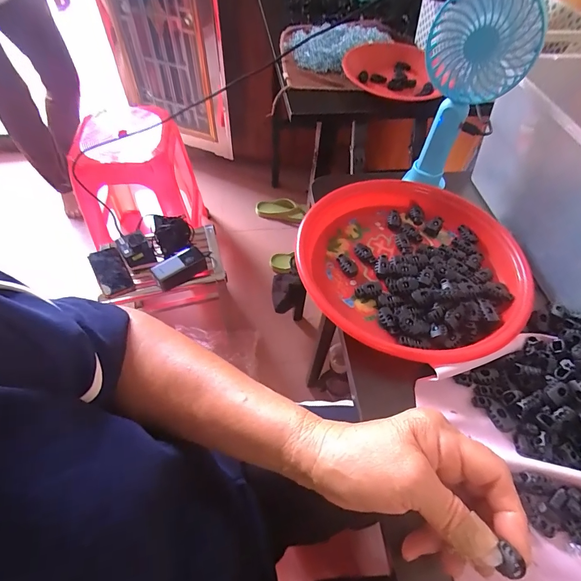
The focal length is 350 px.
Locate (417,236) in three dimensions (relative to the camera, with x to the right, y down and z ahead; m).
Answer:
(0.148, -0.063, 0.406)

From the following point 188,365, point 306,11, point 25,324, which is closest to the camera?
point 25,324

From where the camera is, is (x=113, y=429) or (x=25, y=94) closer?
(x=113, y=429)

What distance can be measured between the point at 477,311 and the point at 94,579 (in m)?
0.34

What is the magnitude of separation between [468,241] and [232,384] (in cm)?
31.0

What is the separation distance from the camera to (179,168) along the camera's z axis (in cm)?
136.5

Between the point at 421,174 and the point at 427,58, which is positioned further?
the point at 421,174

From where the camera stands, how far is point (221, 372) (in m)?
0.29

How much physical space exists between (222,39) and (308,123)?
439 mm

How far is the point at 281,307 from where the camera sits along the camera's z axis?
1.03 metres

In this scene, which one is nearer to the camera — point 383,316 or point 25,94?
point 383,316

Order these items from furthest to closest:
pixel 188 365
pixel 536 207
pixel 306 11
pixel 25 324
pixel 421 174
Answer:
pixel 306 11 > pixel 421 174 > pixel 536 207 > pixel 188 365 > pixel 25 324

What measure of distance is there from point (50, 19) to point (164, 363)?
140.2 centimetres

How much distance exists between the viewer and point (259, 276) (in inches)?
57.98

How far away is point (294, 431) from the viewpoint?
24.3cm

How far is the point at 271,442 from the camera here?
0.25m

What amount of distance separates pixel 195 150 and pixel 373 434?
1.73 metres

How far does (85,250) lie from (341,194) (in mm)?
1790

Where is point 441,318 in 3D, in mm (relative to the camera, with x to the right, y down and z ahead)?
(143, 27, 331)

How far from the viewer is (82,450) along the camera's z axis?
0.20 m

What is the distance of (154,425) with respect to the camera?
0.957ft

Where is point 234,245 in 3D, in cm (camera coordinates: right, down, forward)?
(-24.0, -19.3, 150.3)

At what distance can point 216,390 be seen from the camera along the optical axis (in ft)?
0.91
